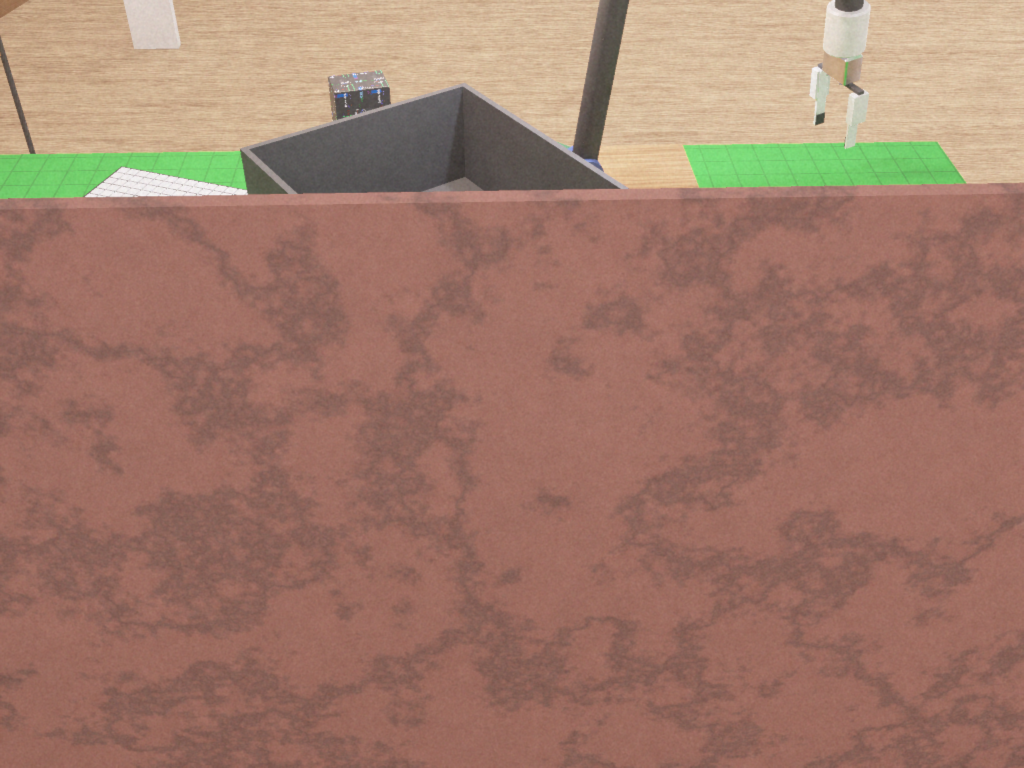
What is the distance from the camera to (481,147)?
183.5 cm

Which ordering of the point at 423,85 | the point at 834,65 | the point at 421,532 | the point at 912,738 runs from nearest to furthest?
the point at 421,532 < the point at 912,738 < the point at 834,65 < the point at 423,85

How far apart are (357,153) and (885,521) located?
0.976 m

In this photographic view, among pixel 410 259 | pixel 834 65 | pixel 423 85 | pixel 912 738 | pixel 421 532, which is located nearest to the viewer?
pixel 410 259

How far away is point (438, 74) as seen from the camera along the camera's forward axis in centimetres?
367.3

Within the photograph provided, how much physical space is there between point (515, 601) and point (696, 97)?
2.533 metres

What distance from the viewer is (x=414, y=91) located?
3572 millimetres

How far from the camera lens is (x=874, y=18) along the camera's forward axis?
4.062 m

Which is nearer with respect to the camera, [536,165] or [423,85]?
[536,165]

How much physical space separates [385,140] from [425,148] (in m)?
0.082

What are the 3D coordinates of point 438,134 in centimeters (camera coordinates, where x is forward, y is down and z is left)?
(183.5, -41.4, 12.2)

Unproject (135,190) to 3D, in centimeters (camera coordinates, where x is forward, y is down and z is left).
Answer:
(185.0, -32.4, 63.0)

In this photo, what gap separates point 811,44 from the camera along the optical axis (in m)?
3.877

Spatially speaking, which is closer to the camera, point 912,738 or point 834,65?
point 912,738

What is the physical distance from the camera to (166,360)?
3.697ft

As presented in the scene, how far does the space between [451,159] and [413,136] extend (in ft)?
0.314

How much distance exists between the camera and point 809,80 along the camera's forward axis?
365.0cm

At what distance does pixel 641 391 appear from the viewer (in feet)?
3.864

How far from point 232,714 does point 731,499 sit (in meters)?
0.754

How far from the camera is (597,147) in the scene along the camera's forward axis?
1.722m

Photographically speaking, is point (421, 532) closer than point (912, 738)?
Yes

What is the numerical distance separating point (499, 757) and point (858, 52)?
1.193m

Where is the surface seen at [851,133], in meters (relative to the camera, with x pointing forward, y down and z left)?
(1.782, -0.404, -0.547)
